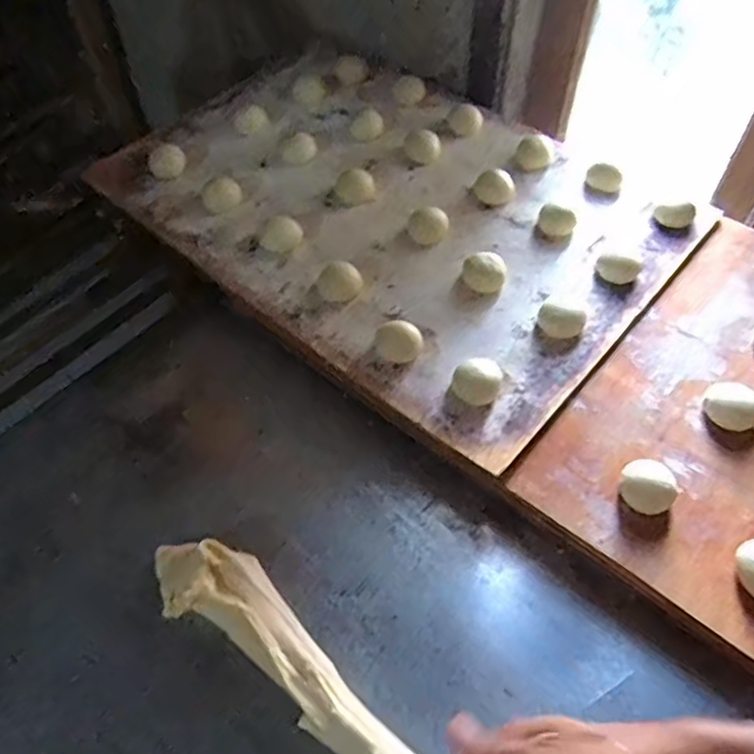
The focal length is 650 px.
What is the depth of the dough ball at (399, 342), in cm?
59.1
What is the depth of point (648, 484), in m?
0.494
